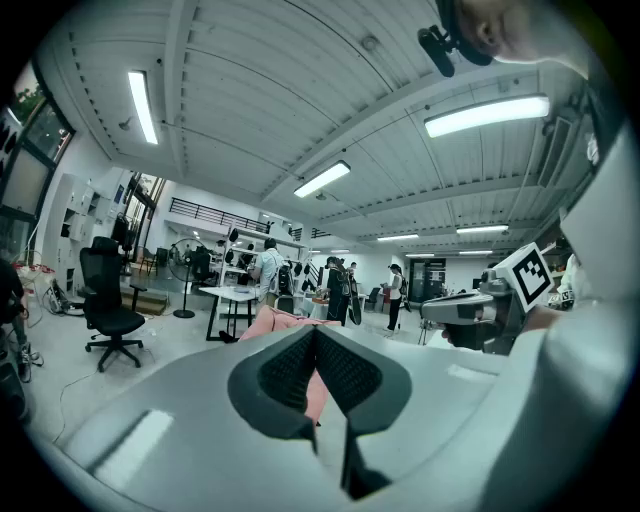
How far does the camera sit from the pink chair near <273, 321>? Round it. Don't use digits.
one hundred seven centimetres
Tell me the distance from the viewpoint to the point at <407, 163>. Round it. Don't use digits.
one hundred eighty-five centimetres
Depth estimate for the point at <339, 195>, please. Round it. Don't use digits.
three hundred seventeen centimetres
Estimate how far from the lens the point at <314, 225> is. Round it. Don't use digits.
four hundred fifty-nine centimetres
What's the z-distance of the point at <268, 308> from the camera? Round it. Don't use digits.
one hundred thirteen centimetres
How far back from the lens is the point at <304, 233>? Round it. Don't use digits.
four hundred forty-three centimetres
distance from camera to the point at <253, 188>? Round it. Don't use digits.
three hundred twenty-two centimetres
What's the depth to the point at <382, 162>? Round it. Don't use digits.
one hundred ninety-eight centimetres
